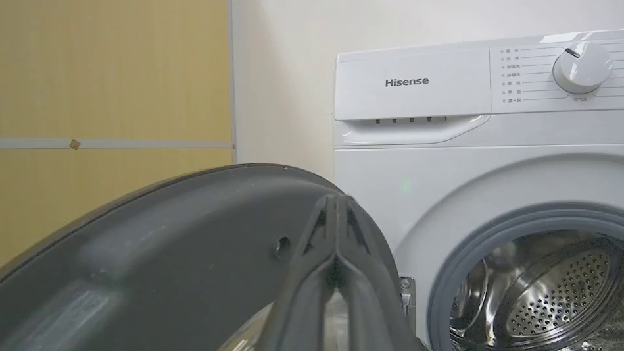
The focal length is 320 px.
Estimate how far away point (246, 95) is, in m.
1.05
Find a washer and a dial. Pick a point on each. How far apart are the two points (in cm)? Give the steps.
Washer: at (516, 148), depth ≈ 39.0 cm
Dial: at (580, 67), depth ≈ 36.3 cm
Difference across the image ≈ 11.2 cm
Depth difference = 39.0 - 36.3 = 2.7 cm
Distance = √(difference across the image² + depth difference²) = √(11.2² + 2.7²) = 11.5 cm
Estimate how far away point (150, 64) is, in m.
0.74
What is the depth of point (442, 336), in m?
0.45
